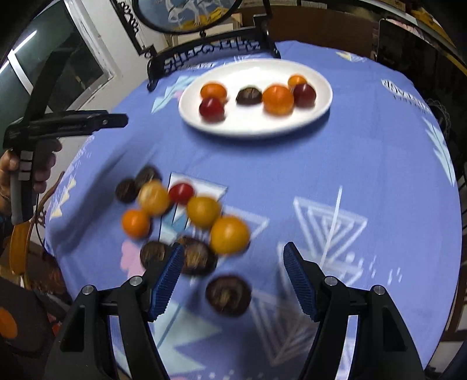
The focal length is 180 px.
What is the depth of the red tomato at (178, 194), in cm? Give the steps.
Actual size ≈ 2.7 cm
Edges: (173, 202), (188, 183)
Size in pixels = √((188 − 173)² + (202 − 183)²) = 24 px
Distance = focal length × actual size / size in pixels = 180 × 2.7 / 24 = 20.3 cm
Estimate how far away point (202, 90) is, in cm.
26.0
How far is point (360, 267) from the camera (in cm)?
13.5
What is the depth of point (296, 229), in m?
0.17
